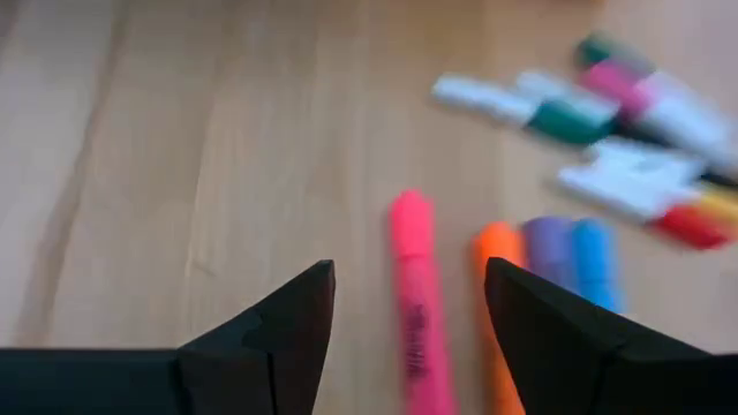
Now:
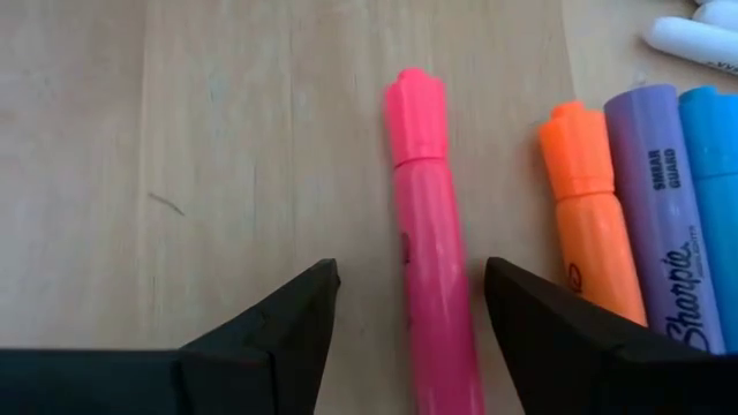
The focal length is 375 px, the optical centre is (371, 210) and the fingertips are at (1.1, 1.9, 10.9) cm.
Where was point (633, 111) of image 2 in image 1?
[540, 231]
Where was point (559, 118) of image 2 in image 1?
[491, 231]
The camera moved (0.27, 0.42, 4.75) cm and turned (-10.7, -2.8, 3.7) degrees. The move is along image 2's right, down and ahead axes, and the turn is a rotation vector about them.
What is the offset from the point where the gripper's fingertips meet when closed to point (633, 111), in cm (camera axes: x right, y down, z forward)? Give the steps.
Match in image 1: (540, 231)
Lens distortion: small
Without the rotation = (540, 231) rotated by (10.7, 2.8, -3.7) degrees = (563, 148)
Disparity in x = 563 - 633 = -70 px
Pixels from centre = 563 - 371 = 192 px
Depth = (focal length * move right - pixels from centre * move ahead) / disparity = (375 * 0.27 - 192 * 4.75) / (-70) = (101.25 - 912) / (-70) = -810.75 / (-70) = 11.6 cm
Right of the camera = (x - centre x) * depth / focal length = (633 - 371) * 11.6 / 375 = 8.1 cm
Down from the camera = (y - centre y) * depth / focal length = (111 - 210) * 11.6 / 375 = -3.1 cm
From the fingertips = (right, down, depth) - fingertips = (8.1, -3.1, 11.6) - (1.1, 1.9, 10.9) = (7.0, -5.0, 0.7) cm
Would closing now pinch that exact spot? no
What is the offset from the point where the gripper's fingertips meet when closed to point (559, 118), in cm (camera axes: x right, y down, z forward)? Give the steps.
Match in image 1: (491, 231)
Lens distortion: small
Without the rotation = (491, 231) rotated by (10.7, 2.8, -3.7) degrees = (512, 152)
Disparity in x = 512 - 559 = -47 px
Pixels from centre = 512 - 371 = 141 px
Depth = (focal length * move right - pixels from centre * move ahead) / disparity = (375 * 0.27 - 141 * 4.75) / (-47) = (101.25 - 669.75) / (-47) = -568.5 / (-47) = 12.1 cm
Right of the camera = (x - centre x) * depth / focal length = (559 - 371) * 12.1 / 375 = 6.1 cm
Down from the camera = (y - centre y) * depth / focal length = (118 - 210) * 12.1 / 375 = -3.0 cm
From the fingertips = (right, down, depth) - fingertips = (6.1, -3.0, 12.1) - (1.1, 1.9, 10.9) = (5.0, -4.9, 1.2) cm
Would closing now pinch that exact spot? no
